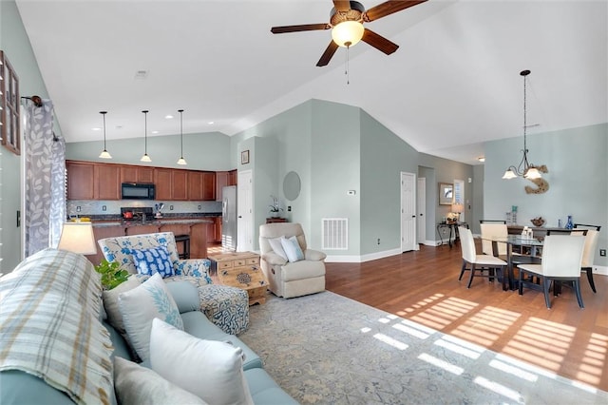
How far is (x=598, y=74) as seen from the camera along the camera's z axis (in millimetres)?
4039

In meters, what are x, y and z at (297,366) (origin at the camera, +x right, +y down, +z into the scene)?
(-0.05, 1.29, 2.24)

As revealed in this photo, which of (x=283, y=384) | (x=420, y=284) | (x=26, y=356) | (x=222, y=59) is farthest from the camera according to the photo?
(x=420, y=284)

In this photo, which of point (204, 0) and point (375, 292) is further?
point (375, 292)

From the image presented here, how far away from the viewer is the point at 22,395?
50cm

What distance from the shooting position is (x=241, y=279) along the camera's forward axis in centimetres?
348

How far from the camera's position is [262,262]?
4113 millimetres

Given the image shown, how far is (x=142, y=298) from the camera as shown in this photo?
1.38 m

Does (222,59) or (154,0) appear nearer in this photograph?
(154,0)

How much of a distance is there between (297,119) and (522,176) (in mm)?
4731

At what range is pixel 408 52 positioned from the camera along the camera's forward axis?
4.29m

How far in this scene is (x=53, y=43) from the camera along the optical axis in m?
2.67

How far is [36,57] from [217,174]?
19.6ft

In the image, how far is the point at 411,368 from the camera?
2.22 metres

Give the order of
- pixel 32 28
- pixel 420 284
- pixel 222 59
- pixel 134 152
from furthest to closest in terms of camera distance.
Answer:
pixel 134 152 → pixel 420 284 → pixel 222 59 → pixel 32 28

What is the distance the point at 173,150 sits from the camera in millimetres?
8062

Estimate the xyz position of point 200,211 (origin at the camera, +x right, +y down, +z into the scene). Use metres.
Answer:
(-3.16, 0.28, 8.76)

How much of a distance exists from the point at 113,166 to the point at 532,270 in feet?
28.6

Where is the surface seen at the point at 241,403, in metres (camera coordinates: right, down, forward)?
(-0.19, 0.62, 0.89)

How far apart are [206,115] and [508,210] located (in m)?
7.09

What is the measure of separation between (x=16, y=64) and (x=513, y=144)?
25.9 feet

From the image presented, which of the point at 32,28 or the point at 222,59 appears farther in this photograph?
the point at 222,59

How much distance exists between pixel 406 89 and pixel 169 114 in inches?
184
